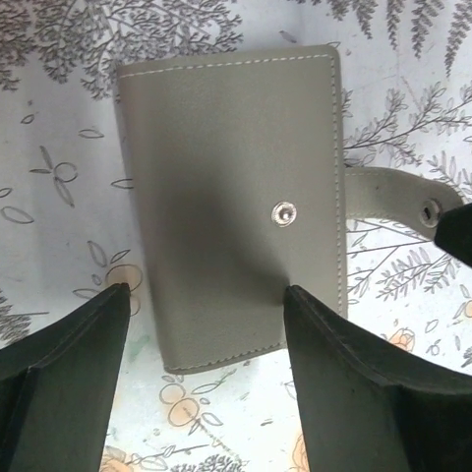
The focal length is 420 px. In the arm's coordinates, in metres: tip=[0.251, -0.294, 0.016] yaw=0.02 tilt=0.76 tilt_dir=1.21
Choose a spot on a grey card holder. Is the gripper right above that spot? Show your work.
Grey card holder: pixel (233, 115)
Going straight down, the gripper lands at: (207, 293)
Error right in the image ≈ 0.005 m
Error up in the image ≈ 0.060 m
Image right, in the arm's axes = (cos(yaw), sin(yaw)) = (cos(0.02), sin(0.02)) = (1.000, 0.020)
Image up, in the arm's axes = (-sin(yaw), cos(yaw)) = (-0.020, 1.000)
Move = error right × image right + error up × image up = 0.005 × (1.000, 0.020) + 0.060 × (-0.020, 1.000) = (0.004, 0.060) m
Target = tip + move = (0.251, -0.294) + (0.004, 0.060) = (0.255, -0.234) m
Length of the move = √(0.004² + 0.060²) = 0.060 m
Lined up (within 0.02 m)? 0.060 ≥ 0.02, so no
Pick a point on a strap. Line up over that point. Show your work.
Strap: pixel (389, 194)
Going straight down, the gripper lands at: (207, 293)
Error right in the image ≈ 0.069 m
Error up in the image ≈ 0.035 m
Image right, in the arm's axes = (cos(yaw), sin(yaw)) = (cos(0.02), sin(0.02)) = (1.000, 0.020)
Image up, in the arm's axes = (-sin(yaw), cos(yaw)) = (-0.020, 1.000)
Move = error right × image right + error up × image up = 0.069 × (1.000, 0.020) + 0.035 × (-0.020, 1.000) = (0.068, 0.036) m
Target = tip + move = (0.251, -0.294) + (0.068, 0.036) = (0.319, -0.258) m
Length of the move = √(0.068² + 0.036²) = 0.077 m
Lined up to begin with (within 0.02 m)? 0.077 ≥ 0.02, so no
